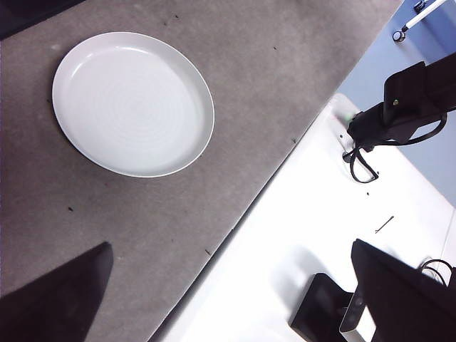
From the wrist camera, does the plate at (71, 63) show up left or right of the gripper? Left.
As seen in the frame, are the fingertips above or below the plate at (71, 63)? Below.
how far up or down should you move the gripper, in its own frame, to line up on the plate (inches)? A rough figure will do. 2 inches up.
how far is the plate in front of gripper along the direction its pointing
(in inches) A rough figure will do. Roughly 11 inches.
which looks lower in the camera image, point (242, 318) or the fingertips Point (242, 318).
